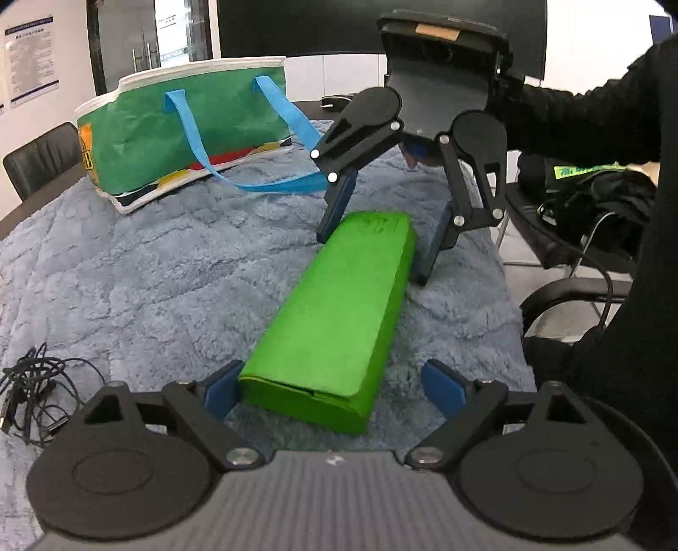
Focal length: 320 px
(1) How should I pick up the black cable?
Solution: Lift the whole tangle gently from above and avoid tugging on a single loop.
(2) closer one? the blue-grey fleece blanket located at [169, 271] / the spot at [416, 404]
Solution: spot at [416, 404]
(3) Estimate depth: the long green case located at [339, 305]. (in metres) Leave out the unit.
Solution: 0.149
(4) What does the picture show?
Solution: Two grippers are positioned around a long green case on a grey fleece blanket, with a tote bag and a tangle of black cable nearby.
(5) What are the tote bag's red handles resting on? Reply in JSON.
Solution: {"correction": "The tote bag's handles are blue, not red.", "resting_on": "grey fleece blanket"}
